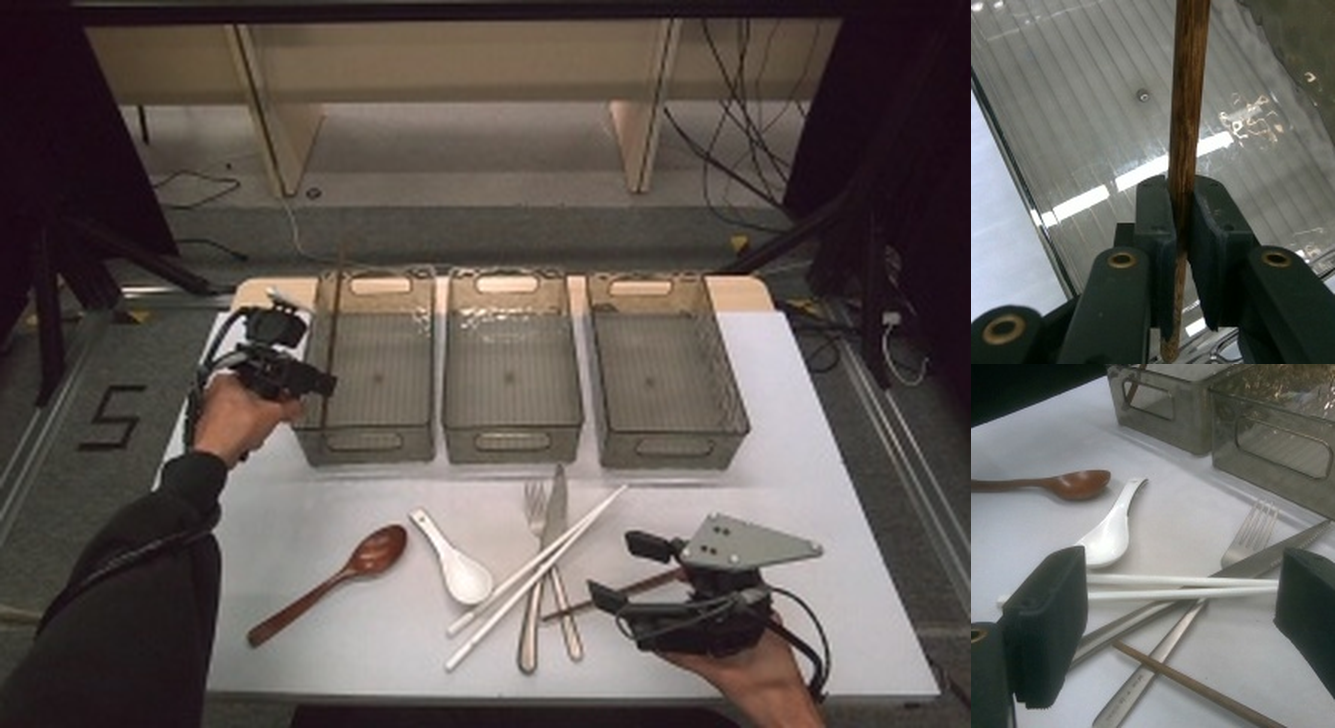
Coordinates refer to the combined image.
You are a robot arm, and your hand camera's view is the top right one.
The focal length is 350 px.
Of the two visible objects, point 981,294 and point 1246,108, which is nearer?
point 981,294

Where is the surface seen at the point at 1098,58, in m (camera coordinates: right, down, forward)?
(-0.033, -0.074, 0.208)

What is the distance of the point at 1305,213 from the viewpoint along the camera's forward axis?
0.20m

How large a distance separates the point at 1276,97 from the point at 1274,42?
0.03m

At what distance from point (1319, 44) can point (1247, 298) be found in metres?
0.16

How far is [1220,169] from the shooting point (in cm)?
19.9

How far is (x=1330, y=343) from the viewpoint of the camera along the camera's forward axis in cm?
4.9

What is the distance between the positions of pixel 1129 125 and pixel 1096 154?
0.03 m

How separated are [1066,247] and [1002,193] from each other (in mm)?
44

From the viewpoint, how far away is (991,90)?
0.636 ft

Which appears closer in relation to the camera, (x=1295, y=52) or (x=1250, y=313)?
(x=1250, y=313)

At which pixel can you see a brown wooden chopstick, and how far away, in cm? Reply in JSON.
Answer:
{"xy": [1186, 146], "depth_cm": 9.1}

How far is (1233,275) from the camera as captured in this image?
76 millimetres

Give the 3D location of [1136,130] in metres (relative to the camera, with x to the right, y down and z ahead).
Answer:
(-0.009, -0.029, 0.199)

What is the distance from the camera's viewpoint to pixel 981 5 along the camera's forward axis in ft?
0.68

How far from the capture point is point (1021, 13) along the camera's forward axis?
21.0cm

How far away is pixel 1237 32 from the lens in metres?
0.22

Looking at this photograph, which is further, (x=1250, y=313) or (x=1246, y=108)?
(x=1246, y=108)
